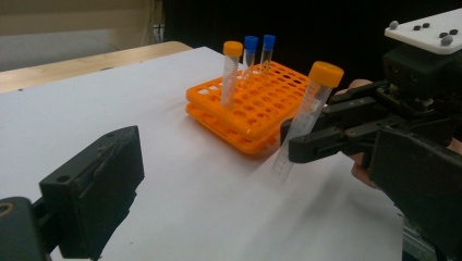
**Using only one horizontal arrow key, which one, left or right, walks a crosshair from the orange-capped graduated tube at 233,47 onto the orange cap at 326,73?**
Right.

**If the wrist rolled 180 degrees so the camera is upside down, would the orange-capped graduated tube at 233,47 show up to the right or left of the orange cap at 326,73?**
Right.

